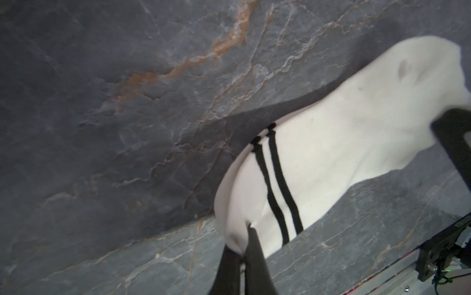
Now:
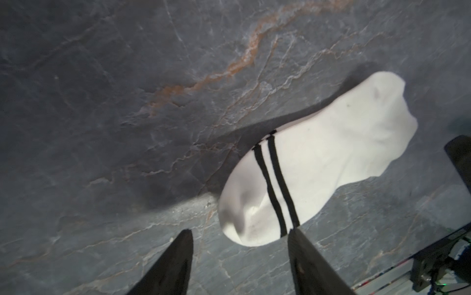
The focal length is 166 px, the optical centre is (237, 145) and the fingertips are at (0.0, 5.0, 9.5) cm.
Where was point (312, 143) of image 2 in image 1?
[318, 136]
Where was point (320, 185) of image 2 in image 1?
[329, 185]
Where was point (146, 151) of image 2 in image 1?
[115, 157]
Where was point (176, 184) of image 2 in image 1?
[158, 194]
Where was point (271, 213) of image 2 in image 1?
[273, 224]
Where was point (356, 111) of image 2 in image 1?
[371, 95]
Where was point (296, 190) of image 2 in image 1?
[300, 192]
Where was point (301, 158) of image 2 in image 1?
[305, 155]
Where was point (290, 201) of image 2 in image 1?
[293, 207]
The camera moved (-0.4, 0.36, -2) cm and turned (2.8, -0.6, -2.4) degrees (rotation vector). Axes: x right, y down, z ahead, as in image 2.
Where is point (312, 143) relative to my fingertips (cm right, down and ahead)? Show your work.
In image 1: (318, 136)
Lens distortion: small
Without the rotation = (318, 136) rotated by (-2.8, 0.6, 2.4) degrees = (320, 148)
Parallax in x = 320 - 312 = 8 px, too small to triangulate
Depth: about 13.3 cm
Right of the camera = (x - centre x) * depth / focal length = (312 - 237) * 13.3 / 166 = 6.0 cm
Down from the camera = (y - centre y) * depth / focal length = (143 - 145) * 13.3 / 166 = -0.2 cm
Offset = (right, down, depth) - fingertips = (6.0, -0.2, 13.3) - (0.0, 5.0, 9.5) = (6.0, -5.2, 3.8) cm
Would closing now pinch that exact spot? no
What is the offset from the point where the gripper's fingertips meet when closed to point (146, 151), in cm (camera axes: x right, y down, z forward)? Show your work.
In image 1: (115, 157)
Lens distortion: small
Without the rotation = (115, 157) rotated by (-2.8, 0.6, 2.4) degrees = (117, 160)
Parallax in x = 117 - 146 = -29 px
Pixels from centre = 117 - 237 = -120 px
Depth = (focal length * move right - pixels from centre * move ahead) / parallax = (166 * (-0.4) - (-120) * (-2)) / (-29) = (-66.4 - 240) / (-29) = -306.4 / (-29) = 10.6 cm
Right of the camera = (x - centre x) * depth / focal length = (146 - 237) * 10.6 / 166 = -5.8 cm
Down from the camera = (y - centre y) * depth / focal length = (151 - 145) * 10.6 / 166 = 0.4 cm
Offset = (right, down, depth) - fingertips = (-5.8, 0.4, 10.6) - (0.0, 5.0, 9.5) = (-5.8, -4.6, 1.1) cm
Would closing now pinch that exact spot? no
